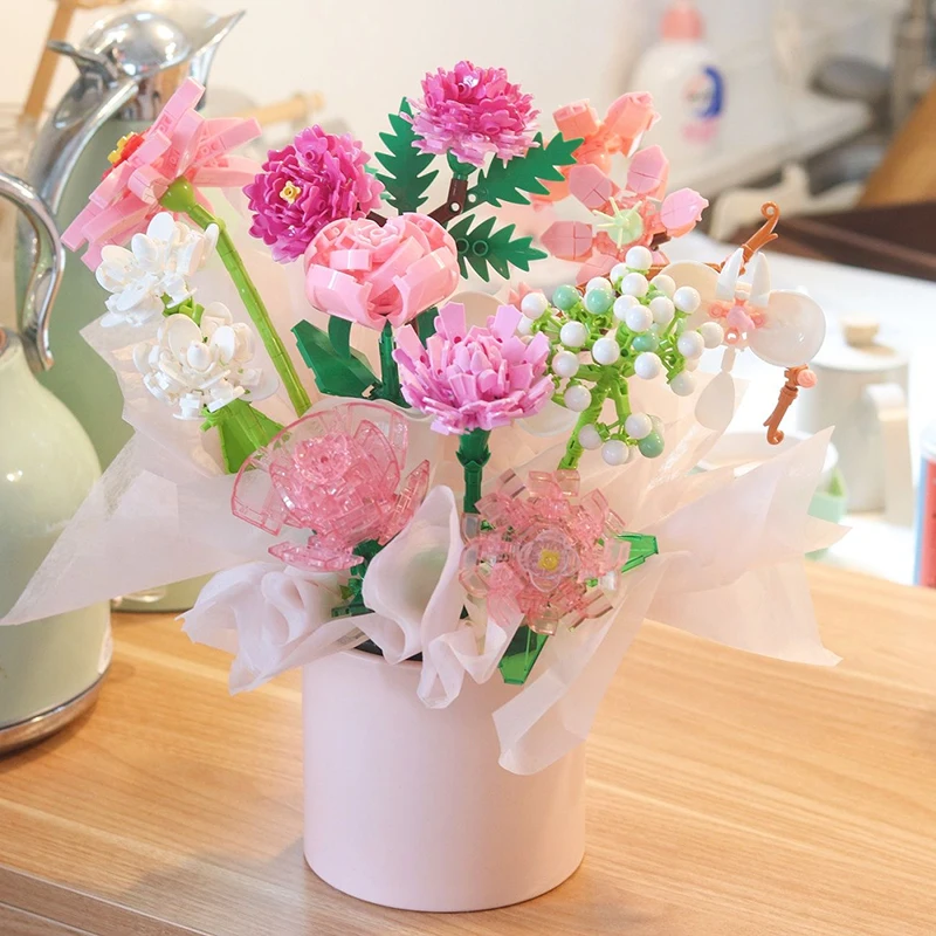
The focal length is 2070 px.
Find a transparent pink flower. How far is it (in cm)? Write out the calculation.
Pixel: (331, 484)
Endpoints: (240, 517), (425, 461)
Size in the image = sqrt((425 - 240)^2 + (517 - 461)^2) = 193 px
Actual size ≈ 8.2 cm
Distance from the camera = focal length * actual size / size in the image = 2070 * 8.2 / 193 = 87.9 cm
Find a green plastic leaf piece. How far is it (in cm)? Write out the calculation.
Pixel: (523, 173)
Endpoints: (467, 202), (580, 143)
Size in the image = sqrt((580 - 467)^2 + (202 - 143)^2) = 127 px
Actual size ≈ 5.5 cm
Distance from the camera = focal length * actual size / size in the image = 2070 * 5.5 / 127 = 89.6 cm
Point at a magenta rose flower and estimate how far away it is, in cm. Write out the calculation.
Pixel: (474, 371)
Endpoints: (400, 367), (551, 378)
Size in the image = sqrt((551 - 400)^2 + (378 - 367)^2) = 151 px
Actual size ≈ 5.9 cm
Distance from the camera = focal length * actual size / size in the image = 2070 * 5.9 / 151 = 80.9 cm
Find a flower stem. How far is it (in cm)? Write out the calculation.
Pixel: (243, 286)
Endpoints: (178, 180), (309, 405)
Size in the image = sqrt((309 - 178)^2 + (405 - 180)^2) = 260 px
Actual size ≈ 11.7 cm
Distance from the camera = focal length * actual size / size in the image = 2070 * 11.7 / 260 = 93.2 cm
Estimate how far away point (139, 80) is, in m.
1.221
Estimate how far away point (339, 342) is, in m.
0.897
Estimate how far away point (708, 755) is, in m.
1.134
